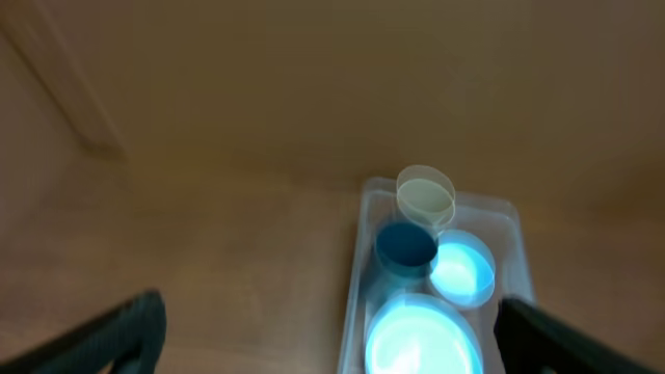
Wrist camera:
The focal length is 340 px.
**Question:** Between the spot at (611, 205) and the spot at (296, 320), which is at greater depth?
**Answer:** spot at (611, 205)

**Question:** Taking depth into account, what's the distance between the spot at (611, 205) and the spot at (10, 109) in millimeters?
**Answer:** 1262

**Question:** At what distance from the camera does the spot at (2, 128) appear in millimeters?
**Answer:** 597

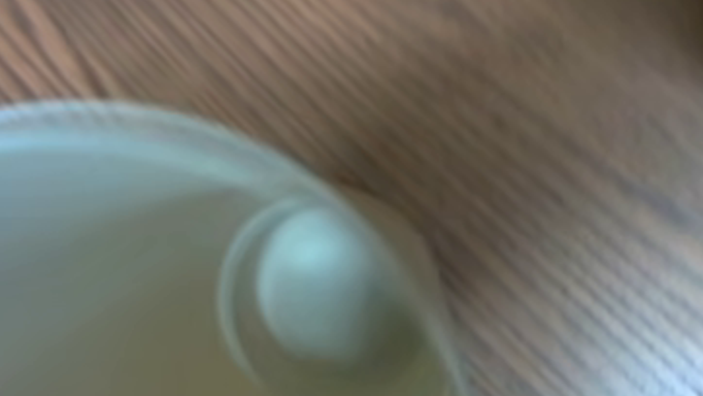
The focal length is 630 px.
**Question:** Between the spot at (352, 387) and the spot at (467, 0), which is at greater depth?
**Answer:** spot at (467, 0)

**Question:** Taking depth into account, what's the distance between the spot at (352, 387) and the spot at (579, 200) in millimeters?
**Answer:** 119

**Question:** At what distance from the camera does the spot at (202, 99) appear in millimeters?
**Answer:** 276

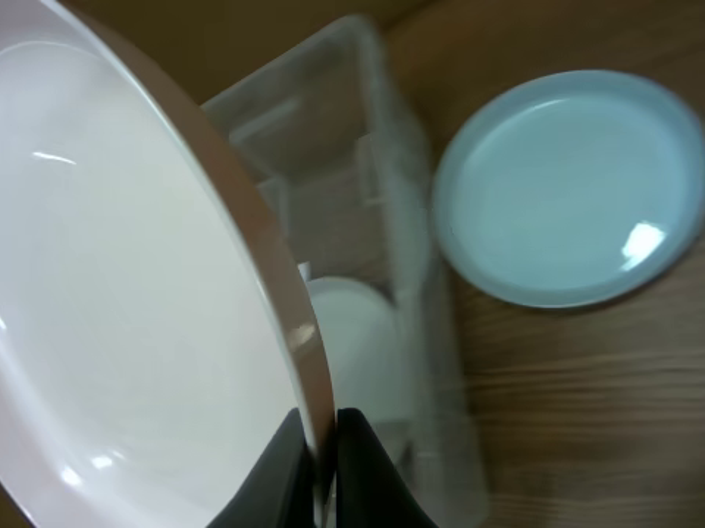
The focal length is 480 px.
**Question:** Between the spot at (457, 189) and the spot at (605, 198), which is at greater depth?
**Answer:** spot at (457, 189)

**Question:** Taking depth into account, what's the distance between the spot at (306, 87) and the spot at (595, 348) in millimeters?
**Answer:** 305

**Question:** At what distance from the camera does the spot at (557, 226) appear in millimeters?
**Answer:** 373

